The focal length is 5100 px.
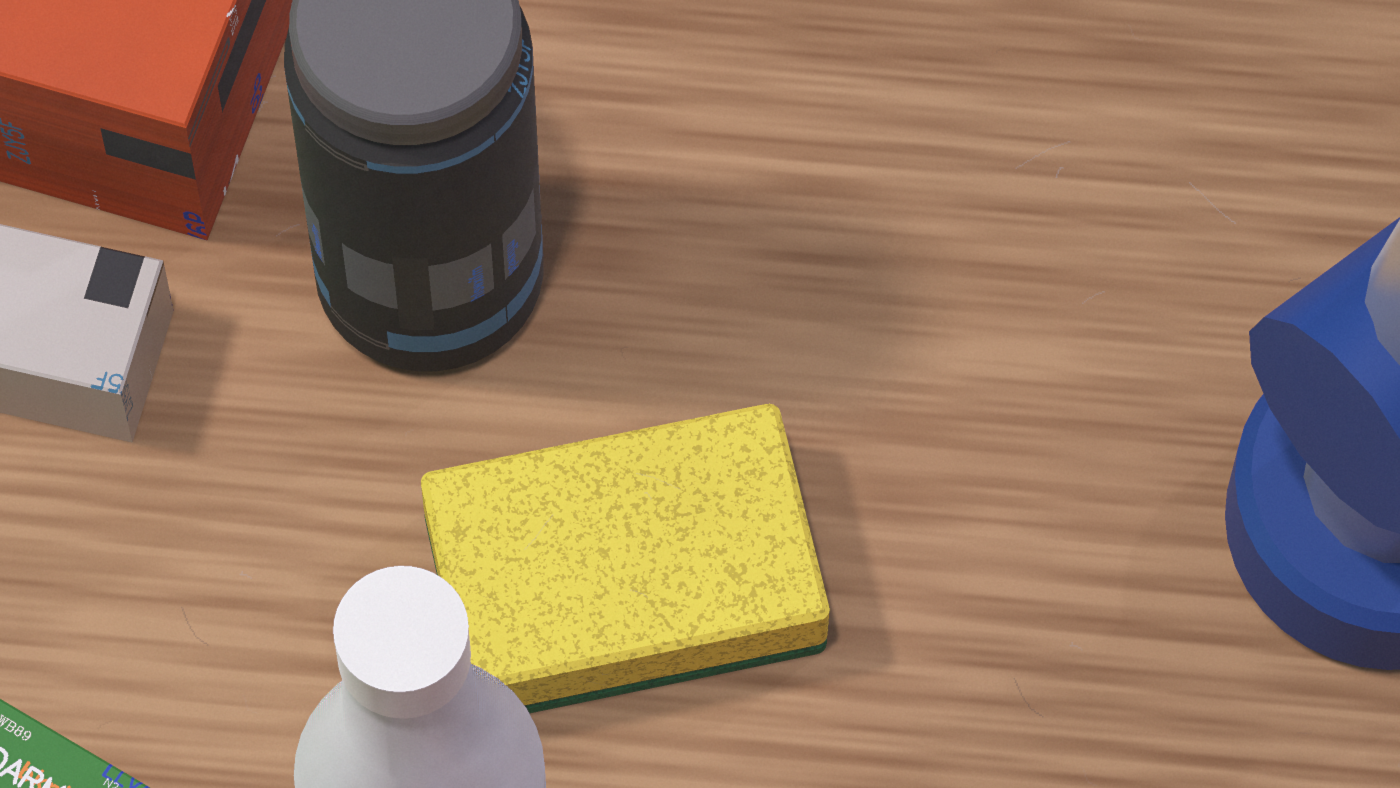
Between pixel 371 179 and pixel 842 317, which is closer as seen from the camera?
pixel 371 179

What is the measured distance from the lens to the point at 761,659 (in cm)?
137.3

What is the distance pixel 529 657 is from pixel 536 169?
129 mm

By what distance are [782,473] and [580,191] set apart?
0.382ft

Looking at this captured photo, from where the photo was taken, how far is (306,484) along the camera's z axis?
1.399 m

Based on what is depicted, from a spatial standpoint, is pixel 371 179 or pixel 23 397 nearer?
pixel 371 179

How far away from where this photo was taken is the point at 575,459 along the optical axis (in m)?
1.372

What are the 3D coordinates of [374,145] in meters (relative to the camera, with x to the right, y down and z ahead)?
(-0.082, -0.063, 1.290)

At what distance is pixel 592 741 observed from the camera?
1369 mm

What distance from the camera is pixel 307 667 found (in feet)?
4.517

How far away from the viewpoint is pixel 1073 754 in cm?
136.8

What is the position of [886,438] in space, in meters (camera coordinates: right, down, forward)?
(0.051, 0.012, 1.405)

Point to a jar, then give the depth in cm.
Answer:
(418, 173), 129.5 cm

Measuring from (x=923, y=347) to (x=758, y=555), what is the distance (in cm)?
9.2

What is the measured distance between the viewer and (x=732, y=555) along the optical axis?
1.361 meters

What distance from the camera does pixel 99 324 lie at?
1381 mm

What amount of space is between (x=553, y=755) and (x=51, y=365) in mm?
172
